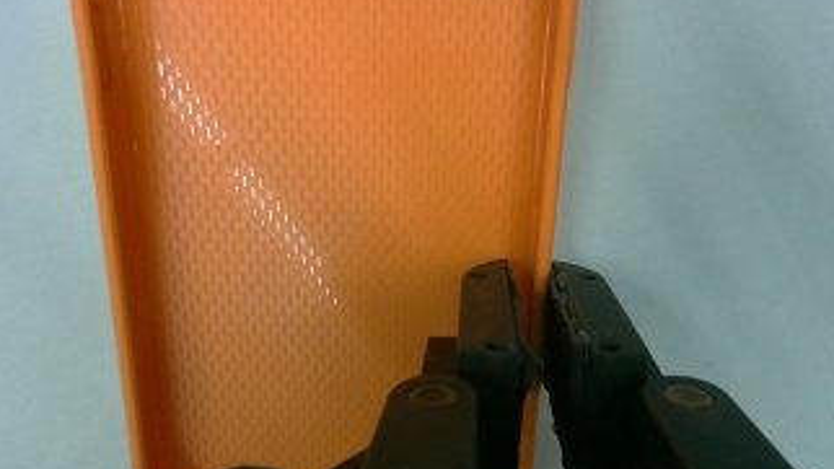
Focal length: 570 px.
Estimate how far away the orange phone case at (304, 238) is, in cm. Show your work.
Actual size ≈ 6.5 cm
Opposite edges: (104, 238), (550, 238)
Size in pixels = 550 - 104 = 446 px
Distance = focal length * actual size / size in pixels = 570 * 6.5 / 446 = 8.3 cm
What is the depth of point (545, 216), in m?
0.085
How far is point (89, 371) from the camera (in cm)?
11.1
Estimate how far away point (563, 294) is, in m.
0.084
